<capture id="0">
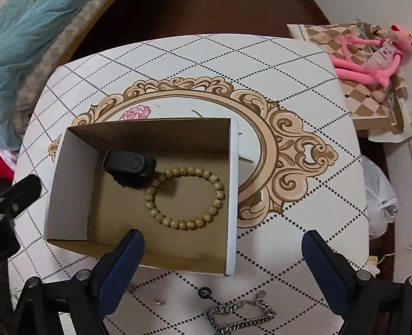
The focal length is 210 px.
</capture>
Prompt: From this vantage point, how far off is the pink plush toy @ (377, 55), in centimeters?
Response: 40.6 cm

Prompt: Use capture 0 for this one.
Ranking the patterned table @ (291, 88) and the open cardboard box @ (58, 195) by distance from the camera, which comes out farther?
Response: the patterned table

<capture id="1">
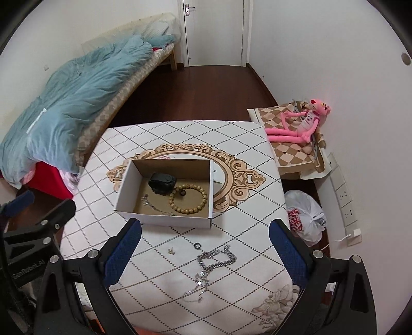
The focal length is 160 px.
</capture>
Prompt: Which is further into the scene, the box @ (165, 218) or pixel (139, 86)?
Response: pixel (139, 86)

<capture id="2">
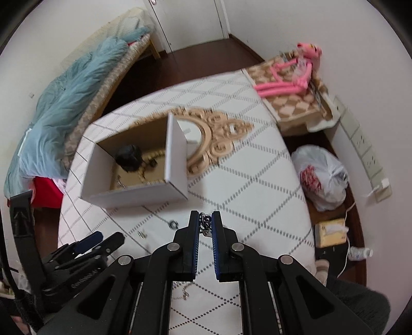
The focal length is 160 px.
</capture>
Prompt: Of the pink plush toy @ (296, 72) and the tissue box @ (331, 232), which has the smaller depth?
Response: the tissue box

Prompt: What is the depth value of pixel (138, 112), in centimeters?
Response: 38.1 cm

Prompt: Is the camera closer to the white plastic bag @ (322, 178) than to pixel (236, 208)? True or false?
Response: false

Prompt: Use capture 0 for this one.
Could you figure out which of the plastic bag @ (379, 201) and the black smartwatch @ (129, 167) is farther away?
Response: the plastic bag

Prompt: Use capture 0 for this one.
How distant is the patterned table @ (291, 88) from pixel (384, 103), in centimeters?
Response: 53.7 cm

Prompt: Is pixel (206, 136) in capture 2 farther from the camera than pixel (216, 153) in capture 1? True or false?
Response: false

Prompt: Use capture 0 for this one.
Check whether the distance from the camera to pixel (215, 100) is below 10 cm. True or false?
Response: false

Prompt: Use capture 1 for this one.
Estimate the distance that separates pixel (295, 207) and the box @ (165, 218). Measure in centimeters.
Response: 59.8 cm

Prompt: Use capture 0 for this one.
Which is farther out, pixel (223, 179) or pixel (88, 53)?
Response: pixel (88, 53)

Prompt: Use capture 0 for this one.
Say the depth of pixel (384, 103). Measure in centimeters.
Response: 46.6 cm

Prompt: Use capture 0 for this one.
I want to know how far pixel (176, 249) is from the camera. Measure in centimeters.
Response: 19.8 cm

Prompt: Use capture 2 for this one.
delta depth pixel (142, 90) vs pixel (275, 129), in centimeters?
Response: 109.0 cm

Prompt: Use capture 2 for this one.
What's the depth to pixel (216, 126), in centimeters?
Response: 28.8 cm

